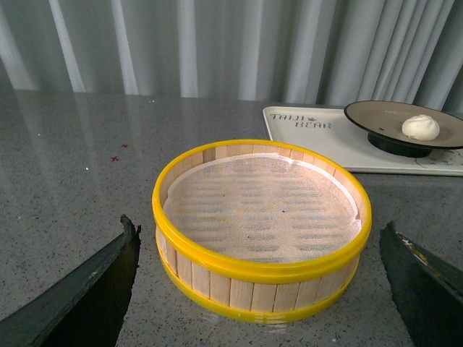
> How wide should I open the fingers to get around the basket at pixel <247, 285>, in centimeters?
Roughly 18.6 centimeters.
